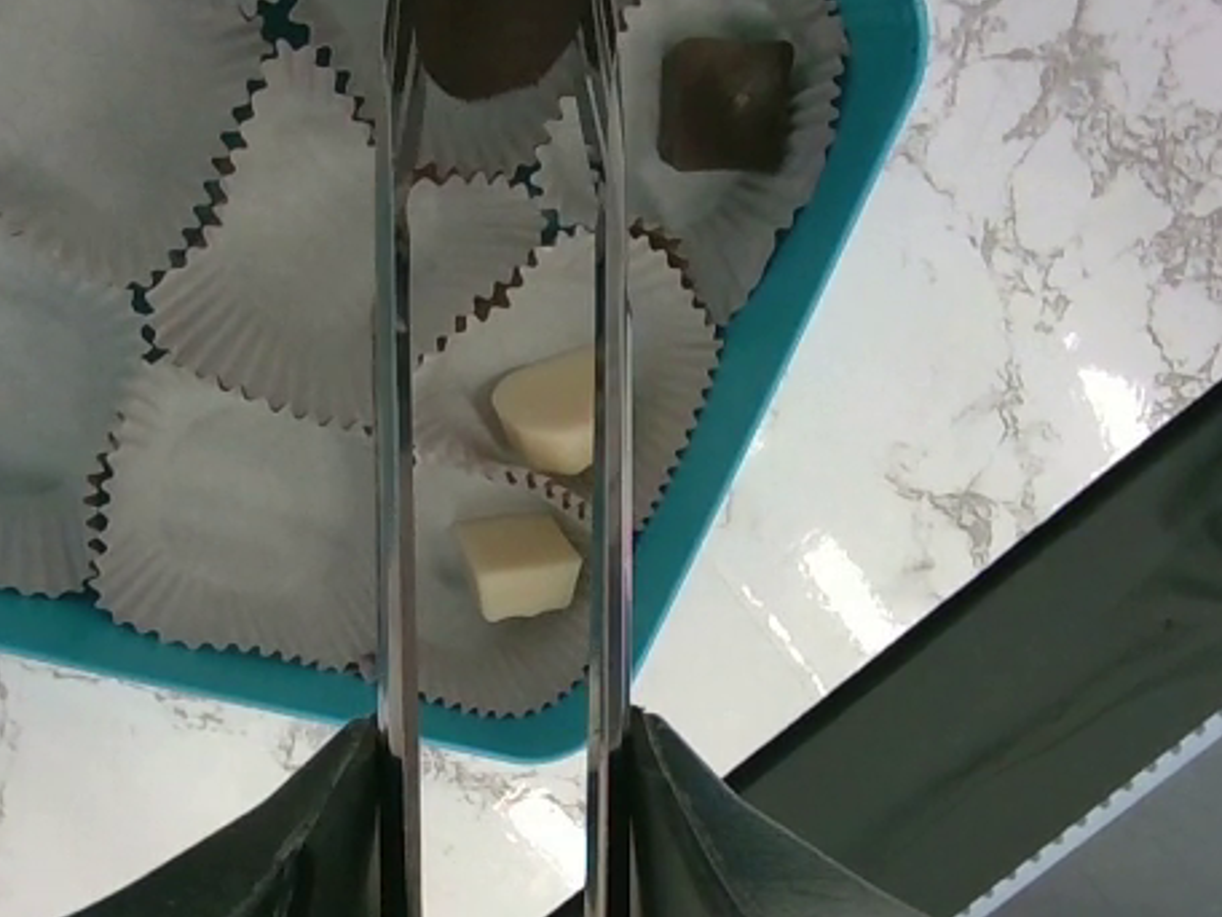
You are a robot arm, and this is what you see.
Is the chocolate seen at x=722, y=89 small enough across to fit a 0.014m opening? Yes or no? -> No
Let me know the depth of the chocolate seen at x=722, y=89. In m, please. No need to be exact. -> 0.23
